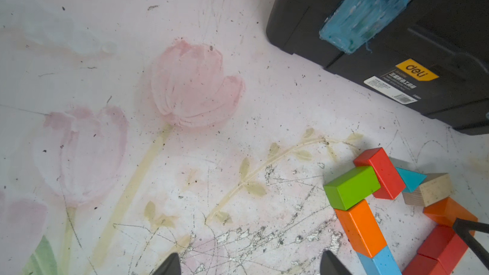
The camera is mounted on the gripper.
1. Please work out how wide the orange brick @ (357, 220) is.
39 mm.
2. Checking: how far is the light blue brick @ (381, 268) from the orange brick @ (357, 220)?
62 mm.
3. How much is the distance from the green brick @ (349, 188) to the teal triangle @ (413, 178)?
103 mm.
